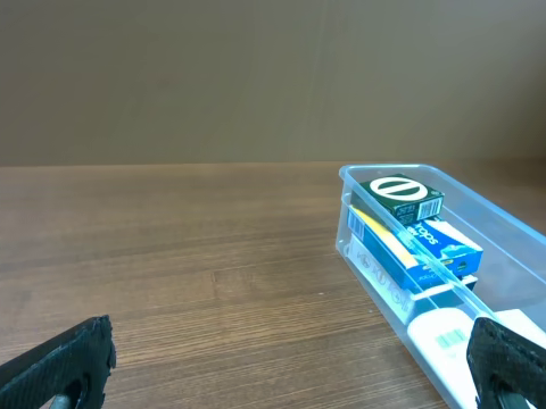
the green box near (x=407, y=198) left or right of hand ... Right.
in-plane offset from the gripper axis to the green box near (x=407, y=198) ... Right by 0.110 m and down by 0.077 m.
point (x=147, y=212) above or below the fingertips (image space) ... Above.
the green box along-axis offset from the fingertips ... 0.250 m.
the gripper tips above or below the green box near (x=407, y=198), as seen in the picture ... Below.
